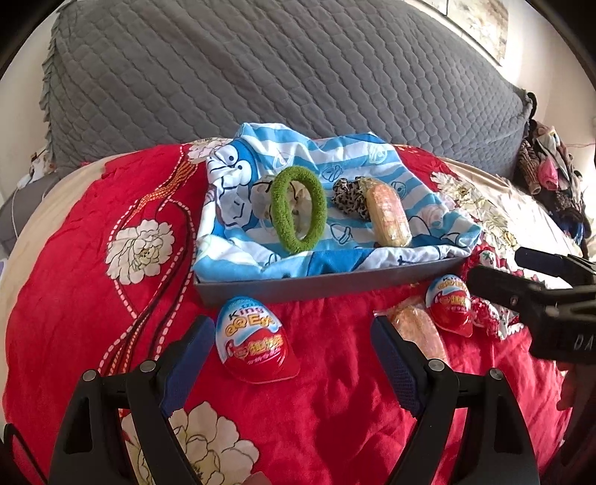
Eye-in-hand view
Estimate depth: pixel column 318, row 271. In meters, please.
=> 0.189
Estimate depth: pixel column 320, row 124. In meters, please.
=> 0.531
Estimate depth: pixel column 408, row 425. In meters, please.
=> 0.127
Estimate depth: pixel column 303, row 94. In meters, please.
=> 0.472
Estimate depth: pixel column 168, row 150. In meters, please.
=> 0.370
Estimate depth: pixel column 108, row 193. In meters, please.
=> 0.263
